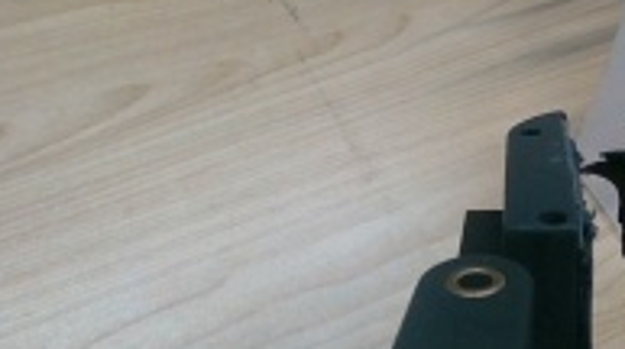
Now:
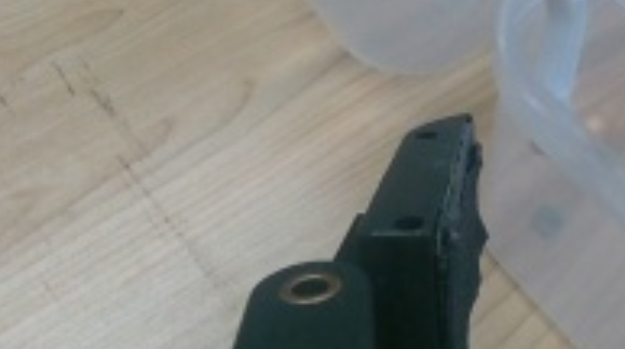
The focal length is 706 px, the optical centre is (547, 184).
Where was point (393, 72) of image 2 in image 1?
[521, 31]
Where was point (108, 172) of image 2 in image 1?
[288, 61]
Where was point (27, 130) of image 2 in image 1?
[233, 20]
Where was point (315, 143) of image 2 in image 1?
[451, 71]
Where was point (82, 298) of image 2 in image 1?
[256, 146]
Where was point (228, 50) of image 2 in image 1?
out of view
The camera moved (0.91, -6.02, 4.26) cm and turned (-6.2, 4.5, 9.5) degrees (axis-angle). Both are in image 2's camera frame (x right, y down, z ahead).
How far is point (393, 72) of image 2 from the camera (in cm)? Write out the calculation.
Match in image 1: (521, 31)
Lens distortion: small
With the camera's turn undone = (521, 31) rotated by (6.2, -4.5, -9.5) degrees = (431, -41)
Shift in y = -41 − 72 = -113 px
Pixels from centre = -41 − 184 = -225 px
Depth = (focal length × move down − pixels from centre × move ahead) / shift = (706 × (-6.02) − (-225) × 4.26) / (-113) = (-4250.12 − (-958.5)) / (-113) = -3291.62 / (-113) = 29.1 cm
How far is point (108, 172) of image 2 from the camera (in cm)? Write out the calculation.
Match in image 1: (288, 61)
Lens distortion: small
With the camera's turn undone = (288, 61) rotated by (6.2, -4.5, -9.5) degrees = (192, 27)
Shift in y = 27 − 172 = -145 px
Pixels from centre = 27 − 184 = -157 px
Depth = (focal length × move down − pixels from centre × move ahead) / shift = (706 × (-6.02) − (-157) × 4.26) / (-145) = (-4250.12 − (-668.82)) / (-145) = -3581.3 / (-145) = 24.7 cm
